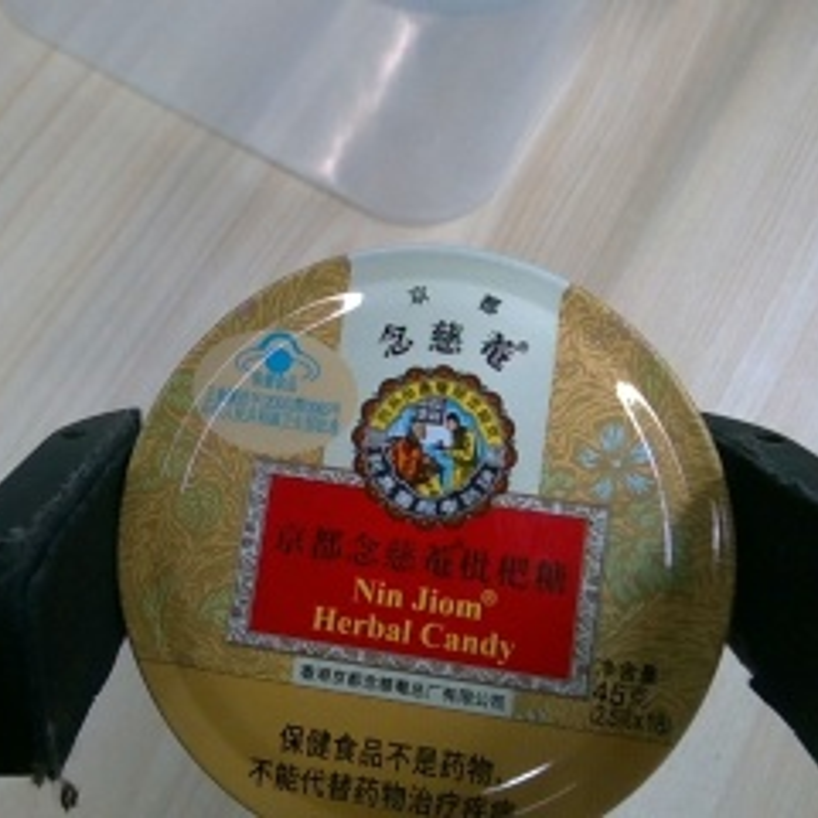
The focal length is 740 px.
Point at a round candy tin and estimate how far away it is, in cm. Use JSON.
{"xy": [427, 574], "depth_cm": 7.6}
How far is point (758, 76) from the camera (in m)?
0.224
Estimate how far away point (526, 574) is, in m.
0.076
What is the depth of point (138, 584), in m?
0.079
